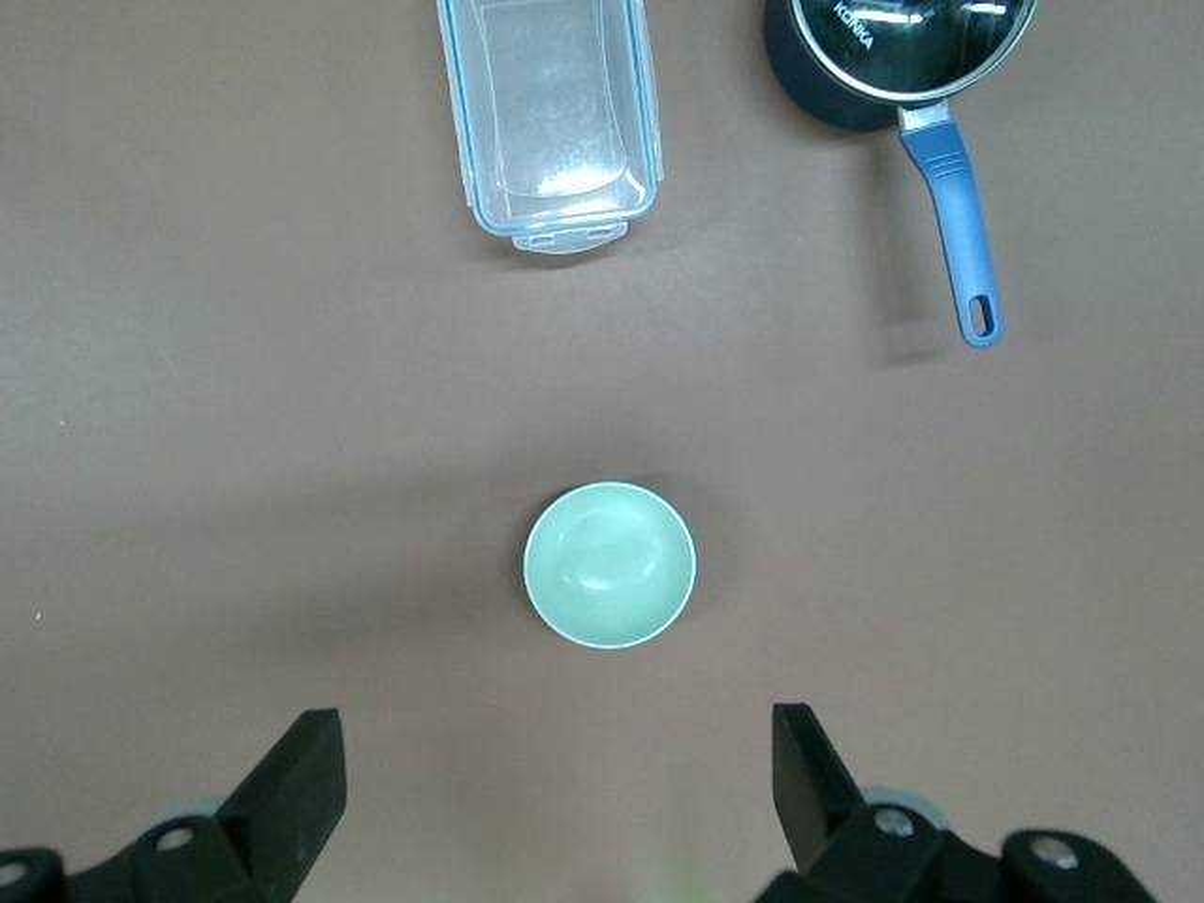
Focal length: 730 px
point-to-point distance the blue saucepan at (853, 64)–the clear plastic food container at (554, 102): 211 millimetres
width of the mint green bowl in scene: 134 millimetres
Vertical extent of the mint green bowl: 38 millimetres
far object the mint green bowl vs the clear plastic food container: the mint green bowl
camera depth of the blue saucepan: 503 millimetres
